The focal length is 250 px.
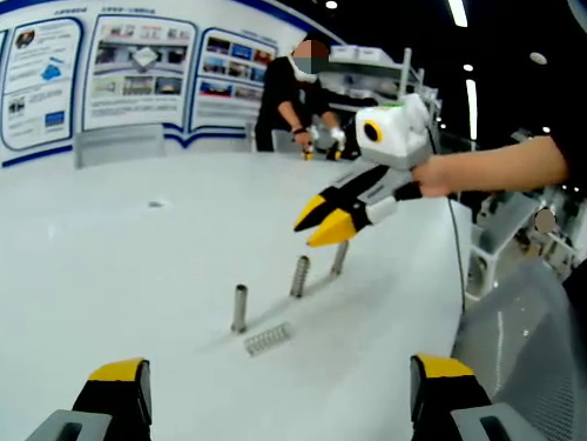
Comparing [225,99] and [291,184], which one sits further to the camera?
[225,99]

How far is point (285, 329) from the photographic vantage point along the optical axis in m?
0.255

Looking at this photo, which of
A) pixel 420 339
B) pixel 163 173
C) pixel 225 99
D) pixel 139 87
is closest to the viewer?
pixel 420 339

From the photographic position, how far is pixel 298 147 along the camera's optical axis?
5.524ft

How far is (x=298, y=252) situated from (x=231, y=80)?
7.854ft

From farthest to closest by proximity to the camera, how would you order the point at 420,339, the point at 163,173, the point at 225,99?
1. the point at 225,99
2. the point at 163,173
3. the point at 420,339

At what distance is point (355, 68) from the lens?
2.434m

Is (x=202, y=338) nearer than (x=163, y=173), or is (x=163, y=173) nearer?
(x=202, y=338)

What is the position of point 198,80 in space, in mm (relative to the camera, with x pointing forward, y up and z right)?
(1940, 1328, -843)

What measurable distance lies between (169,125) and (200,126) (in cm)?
32.0

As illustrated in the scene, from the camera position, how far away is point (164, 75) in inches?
66.09

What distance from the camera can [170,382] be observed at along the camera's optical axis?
6.41 inches

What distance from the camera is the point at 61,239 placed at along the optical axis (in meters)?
0.296

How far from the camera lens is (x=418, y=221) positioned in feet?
2.458

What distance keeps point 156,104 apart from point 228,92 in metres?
0.755

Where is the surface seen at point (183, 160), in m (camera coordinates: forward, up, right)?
(0.942, 0.257, -0.449)

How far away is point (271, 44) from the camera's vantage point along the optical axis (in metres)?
2.302

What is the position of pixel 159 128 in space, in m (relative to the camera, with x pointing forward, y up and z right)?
(0.943, 0.425, -0.587)

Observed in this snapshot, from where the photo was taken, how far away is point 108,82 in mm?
1335

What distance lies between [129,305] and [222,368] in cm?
13.6

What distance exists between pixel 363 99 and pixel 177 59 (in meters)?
1.791

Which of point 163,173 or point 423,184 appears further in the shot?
point 163,173

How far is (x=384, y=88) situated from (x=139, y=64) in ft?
10.308
